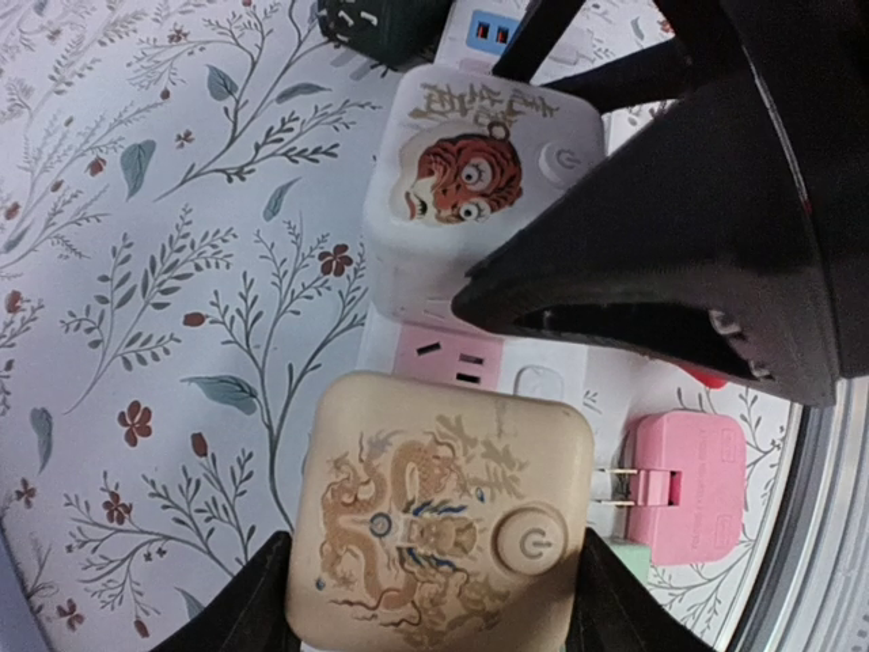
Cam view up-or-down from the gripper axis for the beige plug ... Up.
